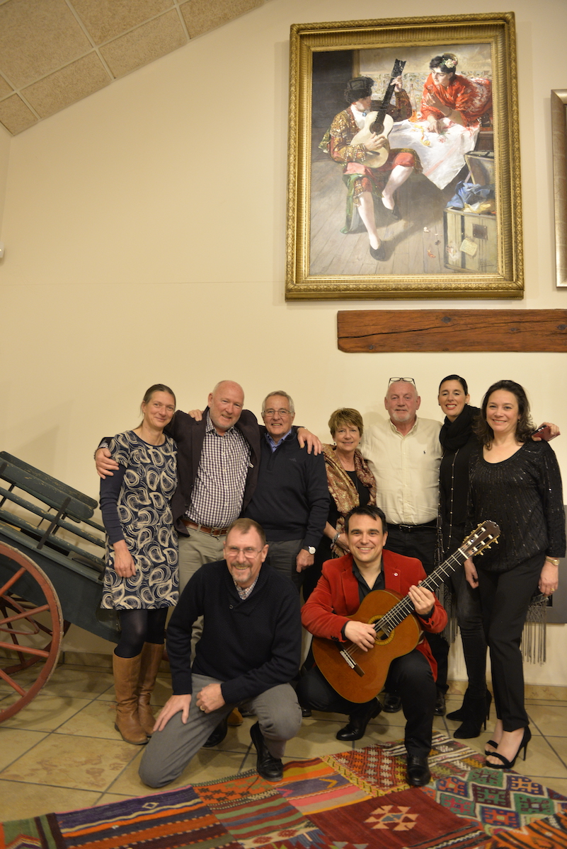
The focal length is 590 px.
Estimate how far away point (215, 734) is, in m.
2.529
